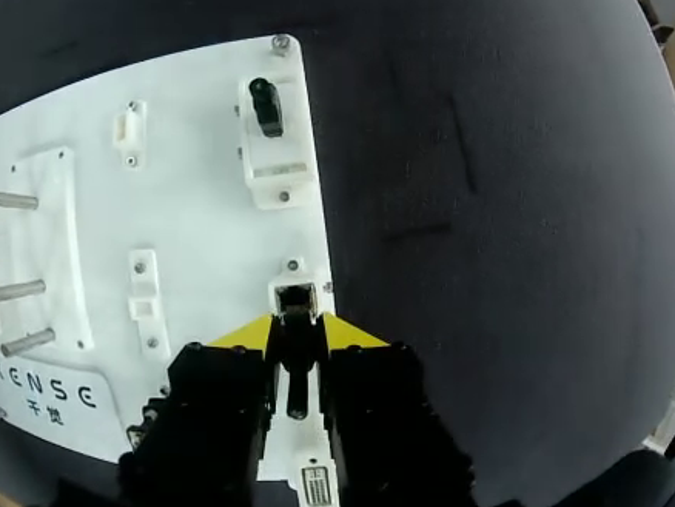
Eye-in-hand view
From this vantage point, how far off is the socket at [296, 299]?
Depth: 5.4 inches.
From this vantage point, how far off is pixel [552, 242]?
Depth: 6.9 inches.
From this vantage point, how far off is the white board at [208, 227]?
Depth: 5.8 inches.
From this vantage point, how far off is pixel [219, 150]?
Depth: 5.7 inches.
